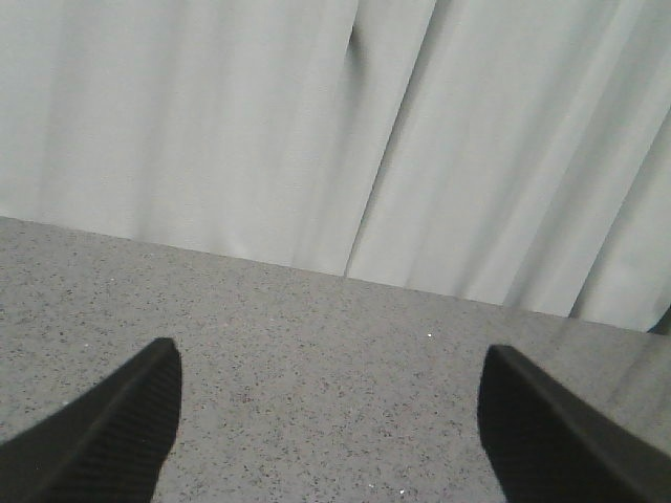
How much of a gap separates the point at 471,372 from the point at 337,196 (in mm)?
248

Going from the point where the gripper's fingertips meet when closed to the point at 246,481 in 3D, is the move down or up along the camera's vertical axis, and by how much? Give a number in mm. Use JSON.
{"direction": "down", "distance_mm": 132}

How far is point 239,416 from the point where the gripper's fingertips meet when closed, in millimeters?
302

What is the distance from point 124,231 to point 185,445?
28.8 cm

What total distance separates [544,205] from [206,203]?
441 mm

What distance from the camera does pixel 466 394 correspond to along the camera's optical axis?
520 millimetres

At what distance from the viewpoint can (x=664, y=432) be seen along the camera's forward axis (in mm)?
590

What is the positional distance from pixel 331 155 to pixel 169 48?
0.202 m

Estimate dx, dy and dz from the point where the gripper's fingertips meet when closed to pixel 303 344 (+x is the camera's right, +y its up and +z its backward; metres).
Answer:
(-0.031, -0.077, -0.383)

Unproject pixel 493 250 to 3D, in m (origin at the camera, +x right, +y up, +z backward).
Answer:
(0.216, -0.028, -0.710)

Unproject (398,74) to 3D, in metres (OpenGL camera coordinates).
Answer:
(0.068, 0.169, -0.564)

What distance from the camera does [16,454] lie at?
0.069 m

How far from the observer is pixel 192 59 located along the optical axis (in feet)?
1.709

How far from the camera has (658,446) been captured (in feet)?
1.826

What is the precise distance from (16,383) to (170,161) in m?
0.276

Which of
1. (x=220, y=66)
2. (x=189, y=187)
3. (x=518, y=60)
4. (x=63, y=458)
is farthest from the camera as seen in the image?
(x=518, y=60)

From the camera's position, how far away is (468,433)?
0.466 m

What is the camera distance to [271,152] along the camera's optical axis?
56.9 centimetres

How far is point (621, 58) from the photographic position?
0.641 meters

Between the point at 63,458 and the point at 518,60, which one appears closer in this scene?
the point at 63,458

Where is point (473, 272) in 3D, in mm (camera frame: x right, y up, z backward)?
(192, -59, -725)

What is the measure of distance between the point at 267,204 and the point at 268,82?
0.137 metres

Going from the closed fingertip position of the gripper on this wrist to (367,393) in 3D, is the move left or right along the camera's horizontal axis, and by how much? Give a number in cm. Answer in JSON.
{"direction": "right", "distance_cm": 2.9}

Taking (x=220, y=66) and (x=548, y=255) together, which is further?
(x=548, y=255)

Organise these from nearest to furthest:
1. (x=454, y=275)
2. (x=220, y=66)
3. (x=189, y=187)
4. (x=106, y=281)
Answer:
(x=106, y=281)
(x=220, y=66)
(x=189, y=187)
(x=454, y=275)

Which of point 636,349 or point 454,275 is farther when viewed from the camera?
point 636,349

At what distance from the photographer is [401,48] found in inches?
21.77
